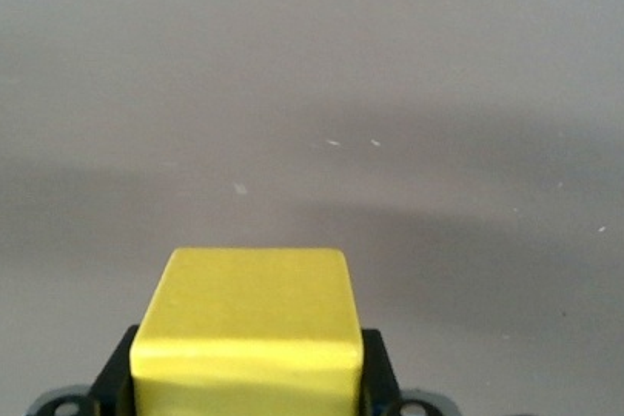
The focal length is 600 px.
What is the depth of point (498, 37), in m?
0.296
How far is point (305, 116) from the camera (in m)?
0.306
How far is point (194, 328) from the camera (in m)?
0.132
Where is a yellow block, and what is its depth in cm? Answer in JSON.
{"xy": [248, 345], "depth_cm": 12.7}
